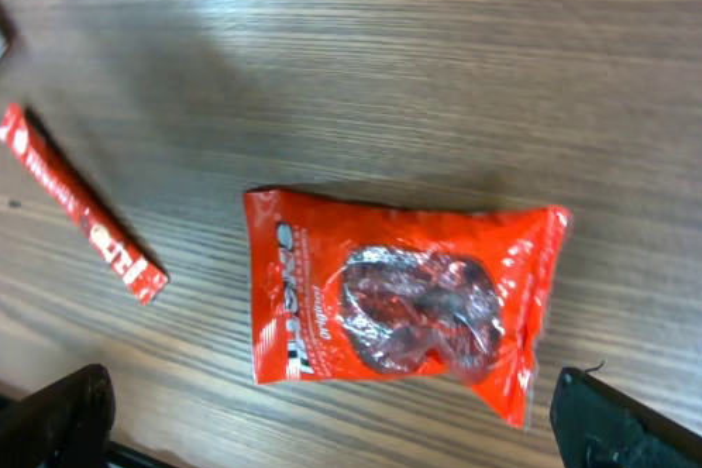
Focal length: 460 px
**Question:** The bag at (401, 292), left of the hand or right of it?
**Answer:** right

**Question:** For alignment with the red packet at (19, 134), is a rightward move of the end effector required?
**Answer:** No.

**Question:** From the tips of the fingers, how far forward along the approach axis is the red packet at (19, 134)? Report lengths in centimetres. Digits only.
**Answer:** 22.6

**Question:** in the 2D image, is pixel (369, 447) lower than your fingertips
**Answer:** Yes.

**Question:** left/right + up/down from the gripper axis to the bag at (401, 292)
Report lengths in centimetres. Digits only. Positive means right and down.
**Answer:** [3.1, 4.5]

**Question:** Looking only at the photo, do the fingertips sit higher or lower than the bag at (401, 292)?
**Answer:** Lower.

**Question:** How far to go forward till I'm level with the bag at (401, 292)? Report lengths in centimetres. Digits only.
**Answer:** 10.5

